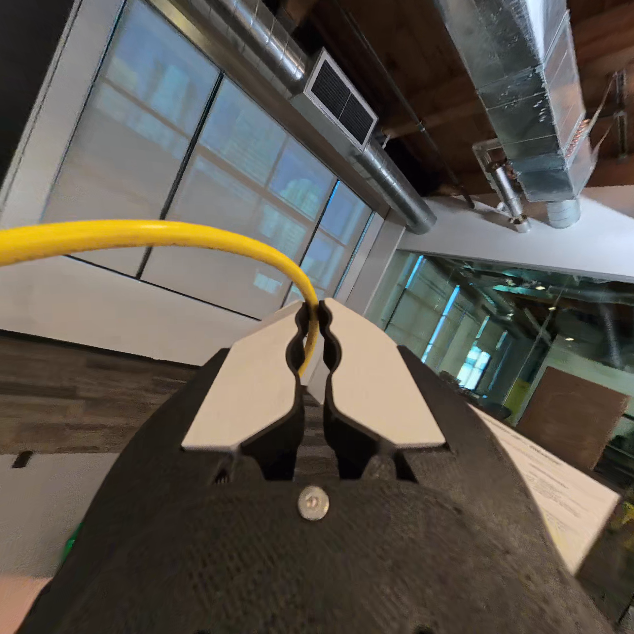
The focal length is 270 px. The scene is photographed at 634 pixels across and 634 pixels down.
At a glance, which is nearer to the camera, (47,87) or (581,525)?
(581,525)

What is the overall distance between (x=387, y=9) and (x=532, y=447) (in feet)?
9.519

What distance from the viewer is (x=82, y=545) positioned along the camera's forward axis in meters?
0.048

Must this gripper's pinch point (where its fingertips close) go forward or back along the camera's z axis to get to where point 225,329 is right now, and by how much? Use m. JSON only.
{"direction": "forward", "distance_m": 2.908}

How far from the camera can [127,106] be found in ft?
7.041

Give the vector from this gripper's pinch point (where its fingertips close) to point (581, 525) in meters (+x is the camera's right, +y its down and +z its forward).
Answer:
(0.375, 0.301, 0.231)

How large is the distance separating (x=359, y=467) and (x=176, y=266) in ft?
9.778

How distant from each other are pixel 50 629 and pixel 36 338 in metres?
3.173

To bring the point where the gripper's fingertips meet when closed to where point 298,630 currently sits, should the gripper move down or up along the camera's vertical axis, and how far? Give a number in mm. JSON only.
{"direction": "down", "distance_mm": 50}

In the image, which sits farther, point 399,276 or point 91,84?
point 399,276

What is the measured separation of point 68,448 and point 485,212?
3995 millimetres

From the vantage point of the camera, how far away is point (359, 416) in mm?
71

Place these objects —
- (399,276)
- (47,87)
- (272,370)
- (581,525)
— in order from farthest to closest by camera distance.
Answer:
(399,276)
(47,87)
(581,525)
(272,370)

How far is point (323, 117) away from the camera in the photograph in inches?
83.25

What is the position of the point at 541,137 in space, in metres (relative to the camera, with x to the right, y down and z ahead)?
(1.354, -1.085, 1.607)

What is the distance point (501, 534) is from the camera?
0.049 m

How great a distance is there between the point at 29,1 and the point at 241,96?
205.0cm

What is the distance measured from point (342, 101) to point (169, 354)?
281.5 cm

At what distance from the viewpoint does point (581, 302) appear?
441.0cm

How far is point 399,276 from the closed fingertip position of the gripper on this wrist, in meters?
3.905

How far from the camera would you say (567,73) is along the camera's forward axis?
139.5cm

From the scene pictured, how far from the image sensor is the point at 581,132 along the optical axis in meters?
1.675

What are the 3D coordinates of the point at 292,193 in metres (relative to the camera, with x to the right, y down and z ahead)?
(-0.283, -1.440, 3.098)

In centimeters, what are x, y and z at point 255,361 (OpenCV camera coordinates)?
(-2.1, 1.5, 8.9)

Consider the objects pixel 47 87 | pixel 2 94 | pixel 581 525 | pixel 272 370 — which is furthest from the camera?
pixel 47 87

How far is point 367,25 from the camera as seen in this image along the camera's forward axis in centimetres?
211.5

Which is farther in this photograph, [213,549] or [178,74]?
[178,74]
